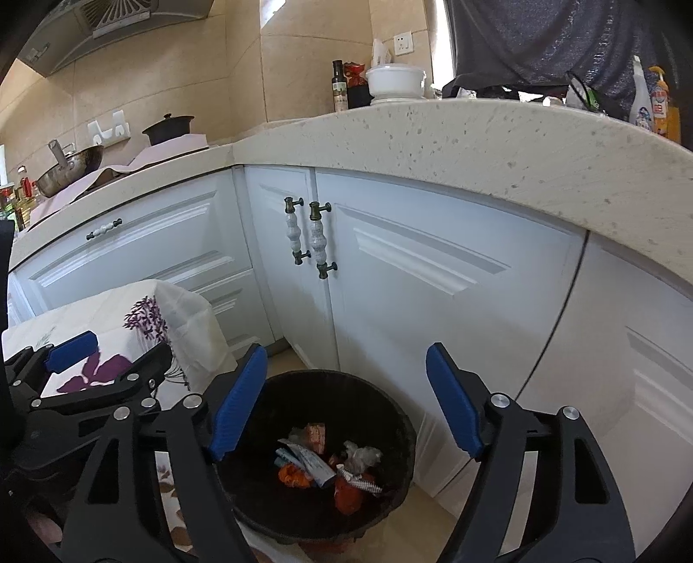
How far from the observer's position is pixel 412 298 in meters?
0.286

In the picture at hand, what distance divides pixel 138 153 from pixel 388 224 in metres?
1.182

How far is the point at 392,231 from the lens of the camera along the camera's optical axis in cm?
27.6

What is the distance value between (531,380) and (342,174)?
0.982 ft

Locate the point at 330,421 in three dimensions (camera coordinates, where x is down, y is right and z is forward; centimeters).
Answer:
(24.6, -3.1, 41.8)

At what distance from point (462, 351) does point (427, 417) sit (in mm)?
161

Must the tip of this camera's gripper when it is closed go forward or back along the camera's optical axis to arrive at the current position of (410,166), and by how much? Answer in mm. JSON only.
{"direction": "forward", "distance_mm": 53}

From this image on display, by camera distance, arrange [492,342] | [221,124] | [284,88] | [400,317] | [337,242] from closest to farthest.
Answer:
[492,342] < [400,317] < [337,242] < [284,88] < [221,124]

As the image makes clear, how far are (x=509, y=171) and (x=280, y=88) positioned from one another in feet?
2.633

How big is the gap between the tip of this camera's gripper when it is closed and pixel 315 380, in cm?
30.5

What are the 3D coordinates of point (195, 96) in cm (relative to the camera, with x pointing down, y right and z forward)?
(-81.4, -67.9, 83.4)

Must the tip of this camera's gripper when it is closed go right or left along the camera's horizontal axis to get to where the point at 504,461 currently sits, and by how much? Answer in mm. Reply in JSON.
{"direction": "right", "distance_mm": 40}

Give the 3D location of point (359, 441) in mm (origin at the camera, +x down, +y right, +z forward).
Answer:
(278, 20, 400)

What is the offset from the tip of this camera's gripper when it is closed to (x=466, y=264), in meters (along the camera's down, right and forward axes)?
(-0.049, 0.099, 0.082)

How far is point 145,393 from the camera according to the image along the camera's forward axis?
0.289ft

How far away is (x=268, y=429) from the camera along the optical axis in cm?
38.9

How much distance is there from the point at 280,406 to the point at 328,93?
2.959ft

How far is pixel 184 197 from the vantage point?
1.904 ft

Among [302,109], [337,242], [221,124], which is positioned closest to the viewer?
[337,242]

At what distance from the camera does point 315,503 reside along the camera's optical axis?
302 mm

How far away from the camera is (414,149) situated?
0.562 ft

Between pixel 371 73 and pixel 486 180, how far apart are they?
708 mm

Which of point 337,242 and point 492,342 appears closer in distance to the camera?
point 492,342

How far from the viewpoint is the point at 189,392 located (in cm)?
31.9

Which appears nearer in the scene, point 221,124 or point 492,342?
point 492,342

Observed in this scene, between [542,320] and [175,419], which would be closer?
[175,419]

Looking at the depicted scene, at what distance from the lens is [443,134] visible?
0.478ft
